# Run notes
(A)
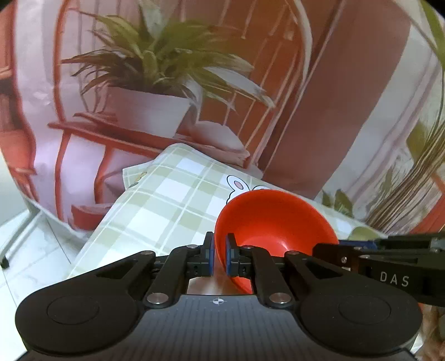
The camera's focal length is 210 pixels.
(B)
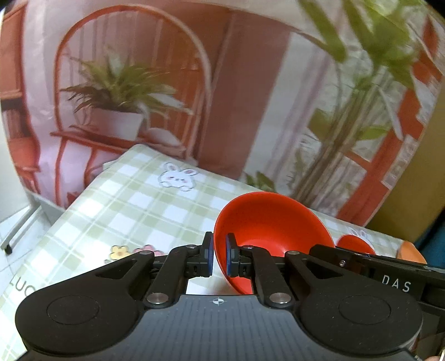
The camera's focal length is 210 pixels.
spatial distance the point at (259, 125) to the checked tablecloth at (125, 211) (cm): 30.2
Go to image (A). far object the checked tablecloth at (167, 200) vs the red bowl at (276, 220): checked tablecloth
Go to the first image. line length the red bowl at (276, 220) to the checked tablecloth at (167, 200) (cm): 12.2
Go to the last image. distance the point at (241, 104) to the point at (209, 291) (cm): 33.1
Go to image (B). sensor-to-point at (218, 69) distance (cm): 33.6
